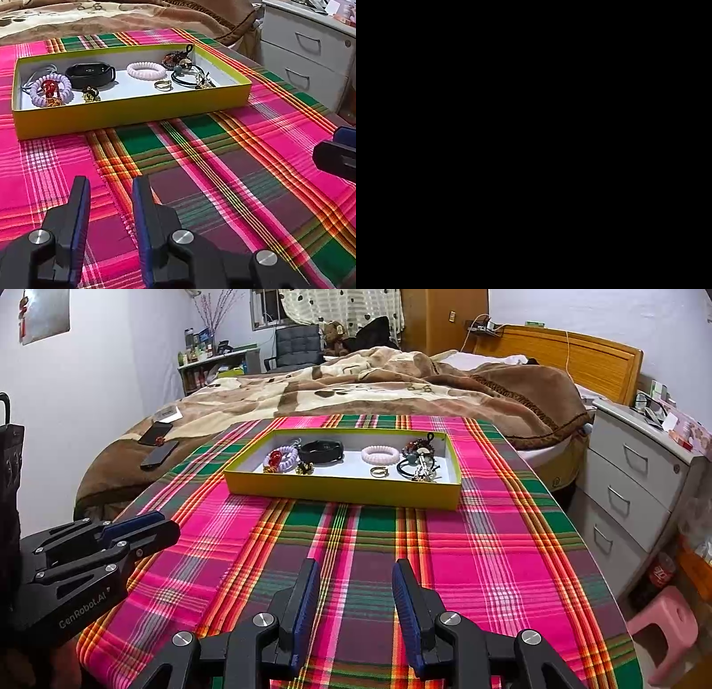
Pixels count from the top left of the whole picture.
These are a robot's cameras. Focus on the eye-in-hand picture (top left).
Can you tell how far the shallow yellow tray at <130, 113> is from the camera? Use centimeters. 27.8 cm.
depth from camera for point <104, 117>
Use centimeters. 26.6 cm.
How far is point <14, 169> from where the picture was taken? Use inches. 8.2 in.
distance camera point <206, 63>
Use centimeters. 41.9 cm.
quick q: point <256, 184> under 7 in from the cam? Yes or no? No.
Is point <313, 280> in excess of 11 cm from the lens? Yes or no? Yes.
